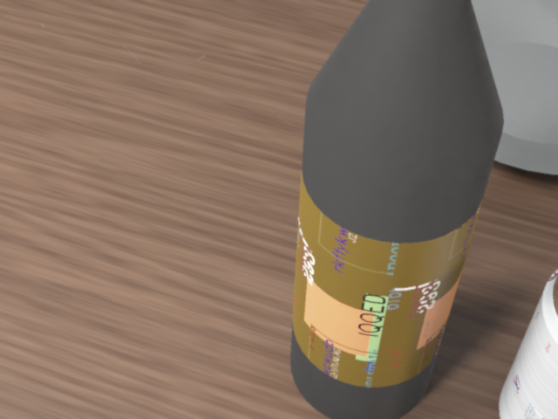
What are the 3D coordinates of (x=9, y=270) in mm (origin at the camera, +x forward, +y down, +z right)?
(518, 35, -157)

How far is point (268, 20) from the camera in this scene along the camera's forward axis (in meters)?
0.678

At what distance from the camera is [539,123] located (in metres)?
0.604

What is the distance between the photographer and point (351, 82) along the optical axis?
12.37 inches

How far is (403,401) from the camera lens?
0.448 meters

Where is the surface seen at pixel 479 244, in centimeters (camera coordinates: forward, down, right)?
(53.9, 2.1, 12.1)

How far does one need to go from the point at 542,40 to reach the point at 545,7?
0.097ft

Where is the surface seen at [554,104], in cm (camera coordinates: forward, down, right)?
(61.7, -7.3, 19.1)

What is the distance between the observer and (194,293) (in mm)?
511

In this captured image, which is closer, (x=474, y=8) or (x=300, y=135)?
(x=300, y=135)

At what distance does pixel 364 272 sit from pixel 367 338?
4.7cm

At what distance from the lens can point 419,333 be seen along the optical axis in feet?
1.314

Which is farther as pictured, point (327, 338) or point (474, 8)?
point (474, 8)

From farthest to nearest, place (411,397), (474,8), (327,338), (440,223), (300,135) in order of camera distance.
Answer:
(474,8) → (300,135) → (411,397) → (327,338) → (440,223)

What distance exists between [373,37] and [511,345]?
25.0cm

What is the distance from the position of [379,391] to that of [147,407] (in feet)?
0.400

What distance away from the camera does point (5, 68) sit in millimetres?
635

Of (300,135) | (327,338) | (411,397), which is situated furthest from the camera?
(300,135)

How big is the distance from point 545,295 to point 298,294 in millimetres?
111

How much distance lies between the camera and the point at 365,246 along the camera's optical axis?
1.149 feet

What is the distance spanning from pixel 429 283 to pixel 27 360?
0.759ft

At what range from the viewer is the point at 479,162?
0.324 meters
